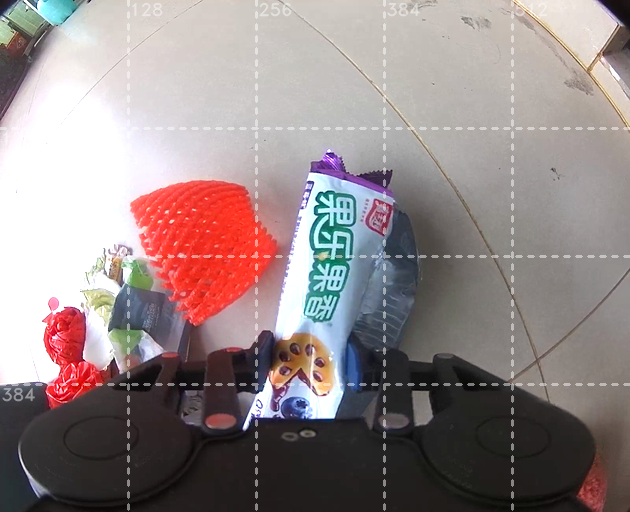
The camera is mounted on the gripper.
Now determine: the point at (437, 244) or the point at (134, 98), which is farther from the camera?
point at (134, 98)

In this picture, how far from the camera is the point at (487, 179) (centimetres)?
17

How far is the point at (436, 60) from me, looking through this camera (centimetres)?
19

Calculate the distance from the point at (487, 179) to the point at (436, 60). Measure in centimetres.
12

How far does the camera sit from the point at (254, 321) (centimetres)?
20

